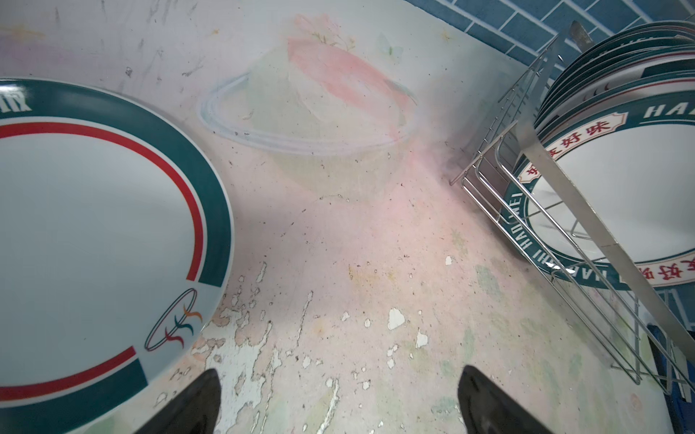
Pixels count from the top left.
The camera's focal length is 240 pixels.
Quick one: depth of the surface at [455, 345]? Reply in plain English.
About 10.3 in.
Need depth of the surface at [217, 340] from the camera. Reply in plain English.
It's roughly 7.1 in from the lens.
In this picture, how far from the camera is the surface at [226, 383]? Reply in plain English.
The camera is 6.9 in from the surface at [226, 383].
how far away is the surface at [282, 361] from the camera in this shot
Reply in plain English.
Estimated at 7.6 in.
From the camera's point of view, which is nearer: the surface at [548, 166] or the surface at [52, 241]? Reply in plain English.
Should be the surface at [52, 241].
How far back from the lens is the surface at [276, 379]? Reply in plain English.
Maybe 7.4 in.
